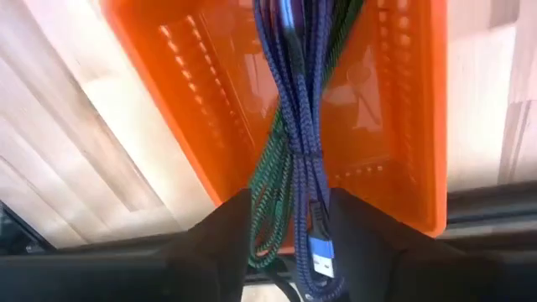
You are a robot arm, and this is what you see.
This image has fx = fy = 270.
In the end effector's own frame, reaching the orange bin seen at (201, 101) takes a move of 4 cm left, 3 cm up and 5 cm forward.
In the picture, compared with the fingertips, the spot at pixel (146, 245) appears lower.
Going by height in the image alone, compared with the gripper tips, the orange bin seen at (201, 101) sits higher.
